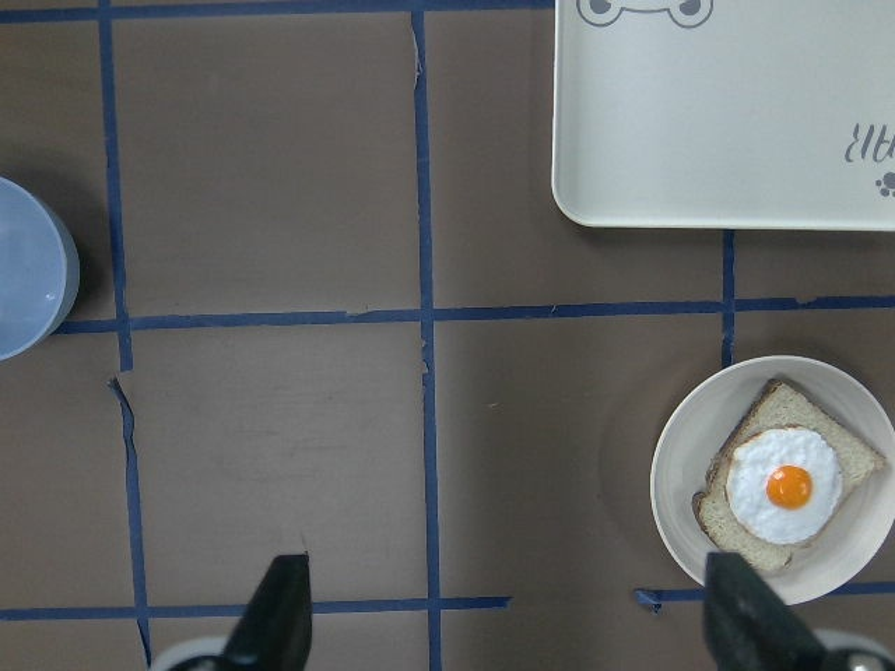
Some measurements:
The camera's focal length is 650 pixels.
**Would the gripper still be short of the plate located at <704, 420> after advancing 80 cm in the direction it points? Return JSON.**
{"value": false}

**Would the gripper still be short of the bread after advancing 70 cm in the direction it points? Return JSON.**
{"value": false}

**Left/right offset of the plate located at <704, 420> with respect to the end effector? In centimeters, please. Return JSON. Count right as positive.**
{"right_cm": 18.7}

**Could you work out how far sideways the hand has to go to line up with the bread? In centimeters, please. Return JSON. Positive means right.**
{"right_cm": 24.1}

